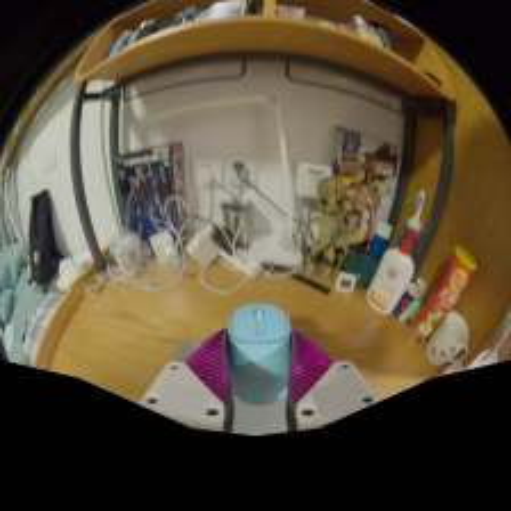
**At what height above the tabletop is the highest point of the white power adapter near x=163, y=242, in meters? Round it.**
0.06

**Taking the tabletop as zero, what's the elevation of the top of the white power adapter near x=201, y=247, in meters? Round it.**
0.10

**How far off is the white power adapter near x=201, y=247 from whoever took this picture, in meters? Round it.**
0.47

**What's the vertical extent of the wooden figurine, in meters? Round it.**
0.22

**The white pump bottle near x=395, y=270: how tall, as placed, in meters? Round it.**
0.16

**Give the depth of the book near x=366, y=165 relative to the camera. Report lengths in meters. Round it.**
0.41

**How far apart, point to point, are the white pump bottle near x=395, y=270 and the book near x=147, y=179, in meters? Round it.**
0.62

